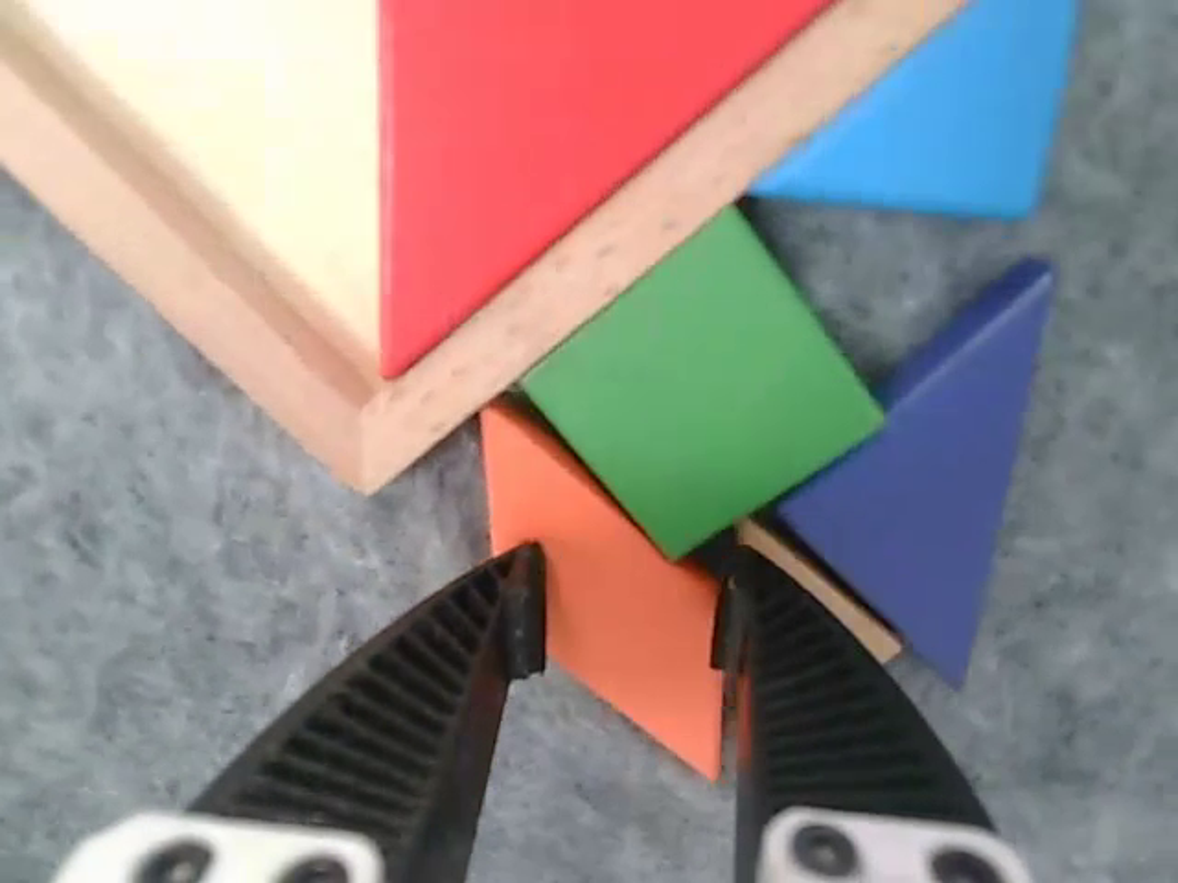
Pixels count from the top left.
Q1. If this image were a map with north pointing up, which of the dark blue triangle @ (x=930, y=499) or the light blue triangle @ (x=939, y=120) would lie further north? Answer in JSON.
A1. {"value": "the light blue triangle"}

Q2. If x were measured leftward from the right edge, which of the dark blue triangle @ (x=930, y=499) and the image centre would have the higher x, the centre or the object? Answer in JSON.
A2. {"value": "the centre"}

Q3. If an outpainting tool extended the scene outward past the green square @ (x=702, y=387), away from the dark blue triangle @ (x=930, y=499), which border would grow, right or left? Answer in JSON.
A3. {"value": "left"}

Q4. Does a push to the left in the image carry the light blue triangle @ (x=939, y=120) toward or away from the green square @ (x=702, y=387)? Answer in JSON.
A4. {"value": "toward"}

